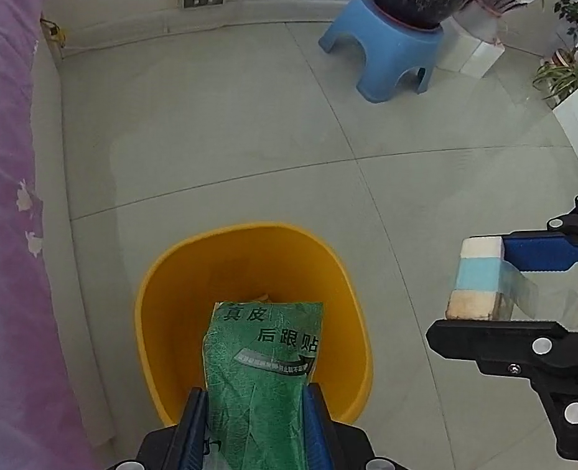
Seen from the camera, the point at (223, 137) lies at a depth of 84.0 centimeters.
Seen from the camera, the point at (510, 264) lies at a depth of 14.0 centimeters.
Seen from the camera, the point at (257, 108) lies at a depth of 89.1 centimeters.
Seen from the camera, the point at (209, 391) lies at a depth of 11.0 centimeters.
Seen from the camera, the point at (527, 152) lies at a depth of 109.4 centimeters.
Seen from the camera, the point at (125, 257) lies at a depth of 69.7 centimeters.
